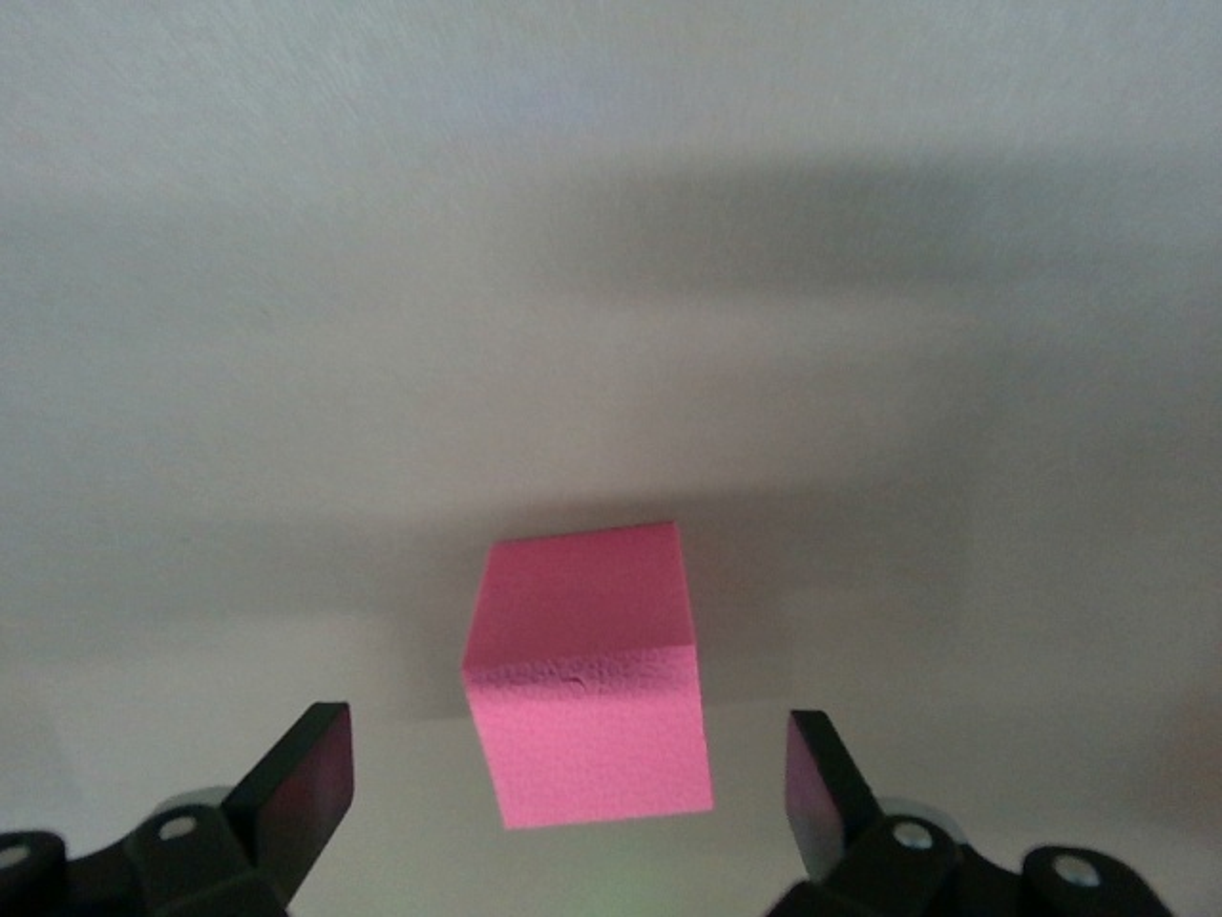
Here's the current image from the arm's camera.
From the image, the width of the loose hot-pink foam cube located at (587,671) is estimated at 5.8 cm.
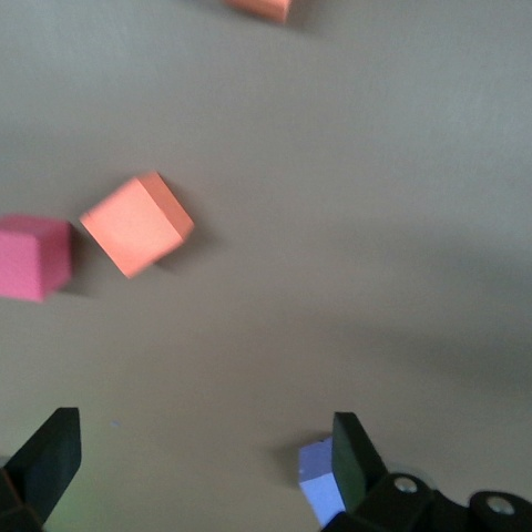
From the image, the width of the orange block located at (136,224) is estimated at 7.6 cm.
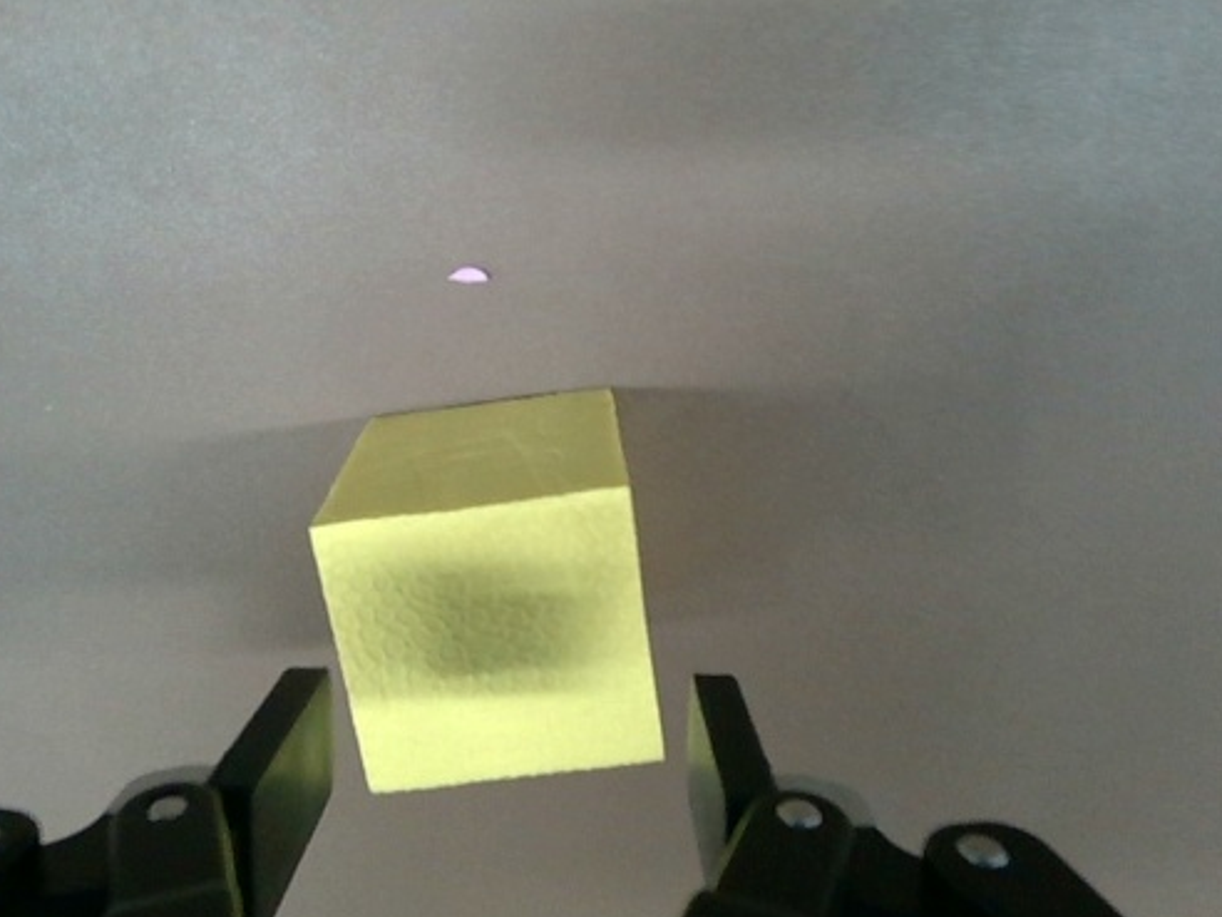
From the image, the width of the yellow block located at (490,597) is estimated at 6.0 cm.
